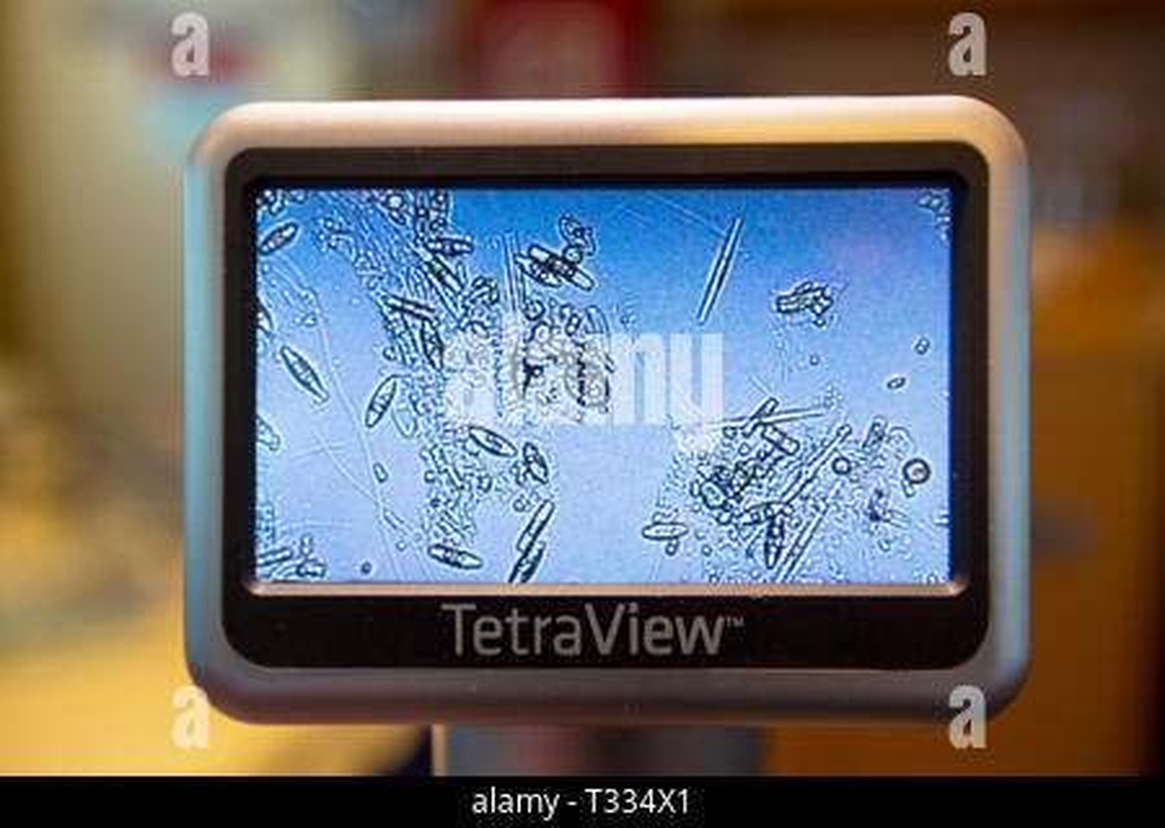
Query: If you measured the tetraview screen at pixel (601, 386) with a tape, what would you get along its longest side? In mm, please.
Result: 95 mm.
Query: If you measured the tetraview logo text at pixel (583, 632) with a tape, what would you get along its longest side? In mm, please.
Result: 40 mm.
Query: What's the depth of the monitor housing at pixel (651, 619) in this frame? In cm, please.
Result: 27.5 cm.
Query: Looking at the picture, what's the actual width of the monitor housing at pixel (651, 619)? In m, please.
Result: 0.115 m.
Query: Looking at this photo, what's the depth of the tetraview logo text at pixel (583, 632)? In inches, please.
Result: 10.8 in.
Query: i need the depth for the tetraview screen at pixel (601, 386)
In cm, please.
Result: 27.3 cm.
